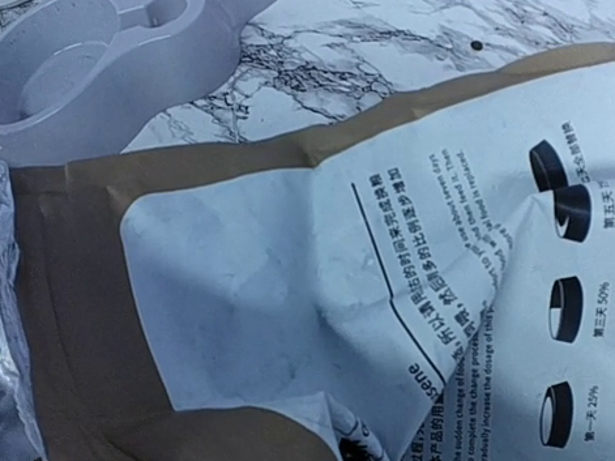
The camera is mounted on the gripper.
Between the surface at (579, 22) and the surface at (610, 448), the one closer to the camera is the surface at (610, 448).
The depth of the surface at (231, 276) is 10.1 cm.
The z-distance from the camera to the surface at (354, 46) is 29.8 cm.
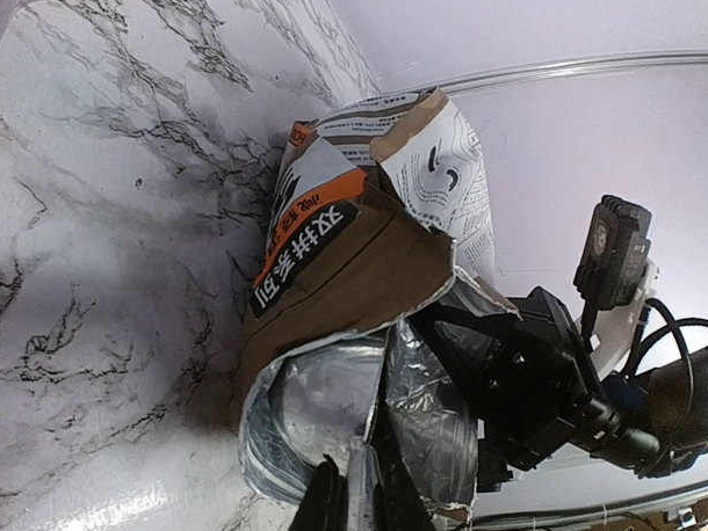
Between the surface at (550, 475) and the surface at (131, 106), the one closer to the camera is the surface at (131, 106).
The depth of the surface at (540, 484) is 69.0 cm.
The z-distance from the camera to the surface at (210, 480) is 16.1 cm.
